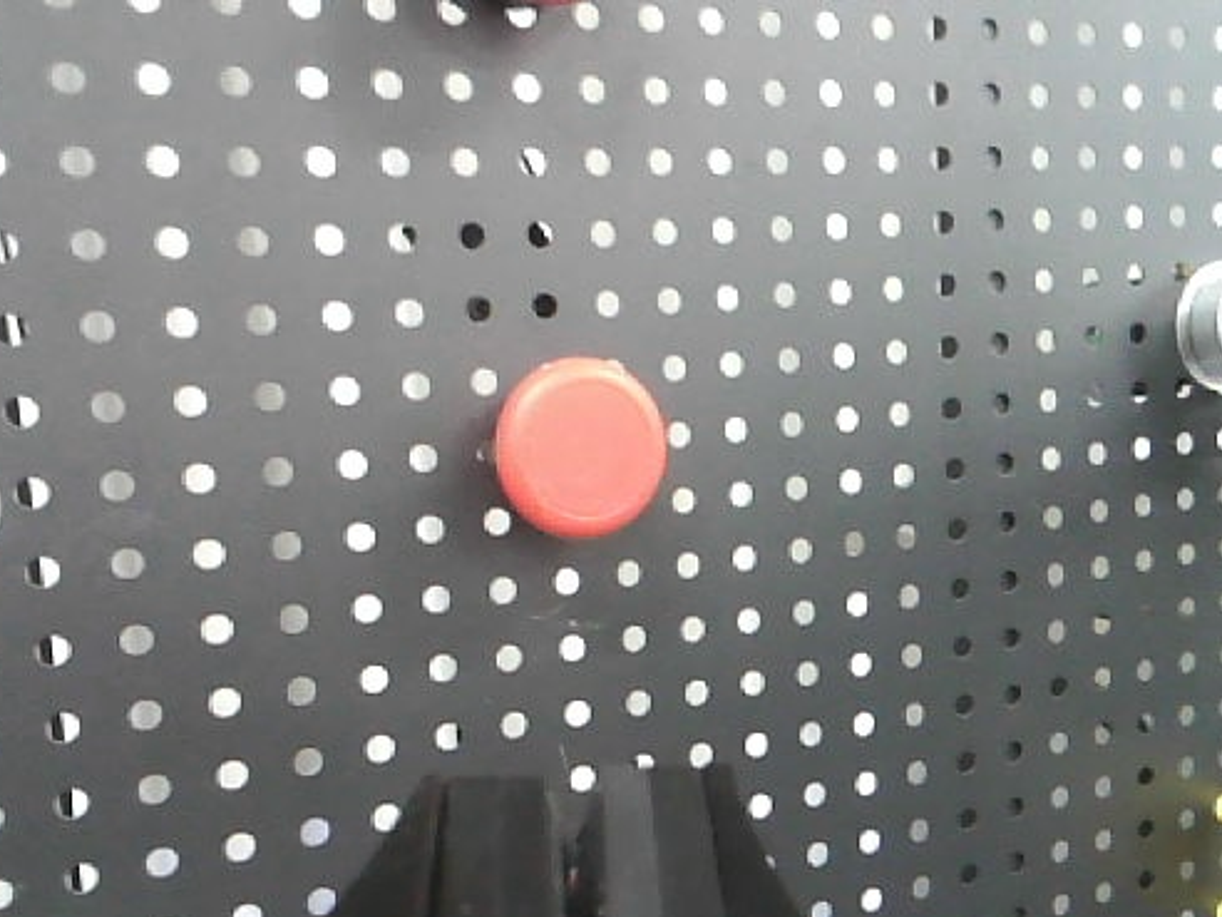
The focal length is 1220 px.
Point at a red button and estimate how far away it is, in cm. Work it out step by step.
Position in the image: (579, 446)
Edge pixels: (581, 359), (581, 538)
Apparent span = 538 − 359 = 179 px
Actual span ≈ 3.8 cm
Depth = focal length × actual span / apparent span = 1220 × 3.8 / 179 = 25.9 cm
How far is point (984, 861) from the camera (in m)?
0.342
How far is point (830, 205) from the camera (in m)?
0.301
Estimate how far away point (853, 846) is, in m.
0.323
